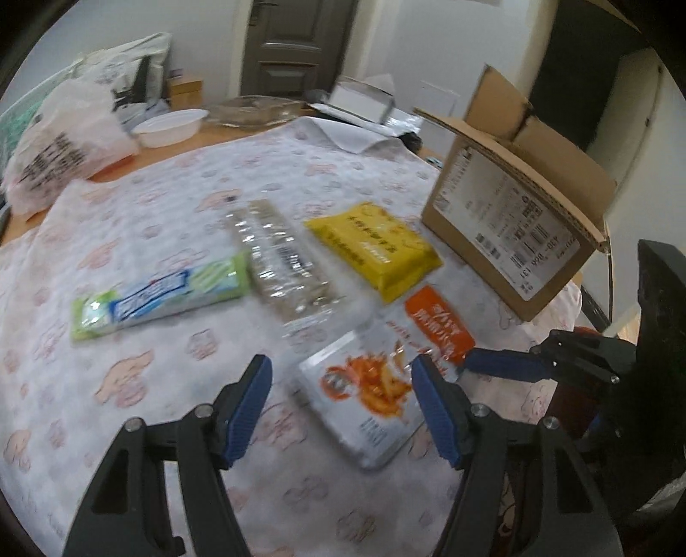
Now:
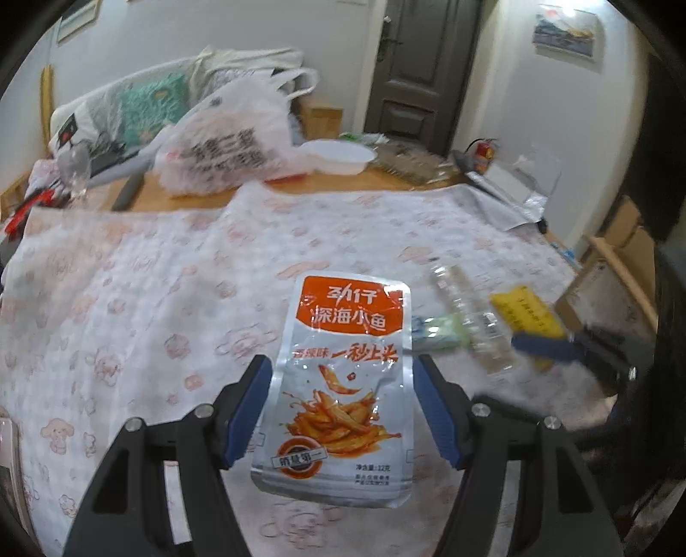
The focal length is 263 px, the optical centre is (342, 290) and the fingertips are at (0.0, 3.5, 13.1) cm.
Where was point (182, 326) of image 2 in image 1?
[10, 342]
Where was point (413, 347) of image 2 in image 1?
[169, 308]
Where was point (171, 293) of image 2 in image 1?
[5, 315]
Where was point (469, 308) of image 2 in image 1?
[265, 244]
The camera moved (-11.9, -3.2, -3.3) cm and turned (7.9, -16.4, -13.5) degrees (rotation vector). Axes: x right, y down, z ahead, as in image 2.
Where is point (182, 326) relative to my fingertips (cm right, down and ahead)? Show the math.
Same point in image 1: (10, 342)
Lens distortion: too large to triangulate
Depth ≈ 17.6 cm
Right of the camera ≈ -12.4 cm
Down from the camera ≈ 2.8 cm
Offset = (right, down, depth) - fingertips = (-12.4, 2.8, 17.6) - (0.0, 3.5, 13.1) = (-12.4, -0.7, 4.5) cm
Would closing now pinch that exact spot? no
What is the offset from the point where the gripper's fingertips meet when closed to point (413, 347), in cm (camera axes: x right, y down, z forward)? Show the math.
Same point in image 1: (169, 308)
Lens distortion: too large to triangulate
Depth ≈ 19.9 cm
Right of the camera ≈ 5.7 cm
Down from the camera ≈ 4.5 cm
Offset = (right, down, depth) - fingertips = (5.7, 4.5, 19.9) - (0.0, 3.5, 13.1) = (5.7, 1.0, 6.8) cm
Would closing now pinch that exact spot? no
